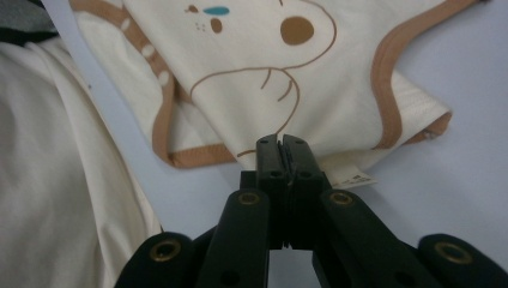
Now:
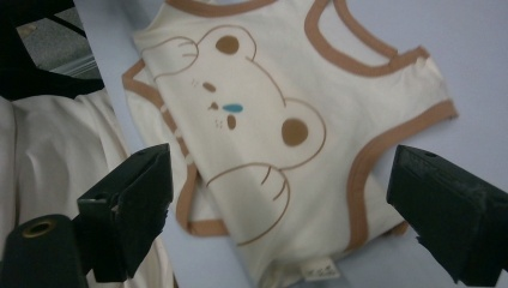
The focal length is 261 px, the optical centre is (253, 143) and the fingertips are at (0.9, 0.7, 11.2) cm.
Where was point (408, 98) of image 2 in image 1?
out of view
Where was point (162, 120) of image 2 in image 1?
[125, 40]
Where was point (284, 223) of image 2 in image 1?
[295, 123]
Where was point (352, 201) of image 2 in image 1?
[380, 91]
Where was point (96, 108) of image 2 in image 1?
[49, 54]
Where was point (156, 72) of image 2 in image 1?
out of view
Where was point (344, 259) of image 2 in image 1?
[373, 168]
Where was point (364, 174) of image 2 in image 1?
[391, 64]
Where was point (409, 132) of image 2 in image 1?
[439, 17]
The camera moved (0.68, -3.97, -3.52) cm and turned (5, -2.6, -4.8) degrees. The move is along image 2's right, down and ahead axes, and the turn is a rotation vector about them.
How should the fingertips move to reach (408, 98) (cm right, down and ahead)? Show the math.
Same point in image 1: out of view, so can't triangulate
Depth by eye ≈ 20.8 cm
Right of the camera = (x − centre x) × depth ÷ focal length = (408 − 253) × 20.8 ÷ 261 = 12.4 cm
Down from the camera = (y − centre y) × depth ÷ focal length = (98 − 143) × 20.8 ÷ 261 = -3.6 cm
Offset = (right, down, depth) − fingertips = (12.4, -3.6, 20.8) − (0.9, 0.7, 11.2) = (11.5, -4.3, 9.6) cm
Between the fingers? no
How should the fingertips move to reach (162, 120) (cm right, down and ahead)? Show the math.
Same point in image 1: (125, 40)
Lens distortion: small
Corrected for the turn = (125, 40) rotated by (-5, 2.6, 4.8) degrees = (151, 58)
Shift in y = 58 − 120 = -62 px
Pixels from centre = 58 − 143 = -85 px
Depth = (focal length × move down − pixels from centre × move ahead) ÷ shift = (261 × (-3.97) − (-85) × (-3.52)) ÷ (-62) = (-1036.17 − 299.2) ÷ (-62) = -1335.37 ÷ (-62) = 21.5 cm
Right of the camera = (x − centre x) × depth ÷ focal length = (162 − 253) × 21.5 ÷ 261 = -7.5 cm
Down from the camera = (y − centre y) × depth ÷ focal length = (120 − 143) × 21.5 ÷ 261 = -1.9 cm
Offset = (right, down, depth) − fingertips = (-7.5, -1.9, 21.5) − (0.9, 0.7, 11.2) = (-8.4, -2.6, 10.3) cm
Between the fingers? no
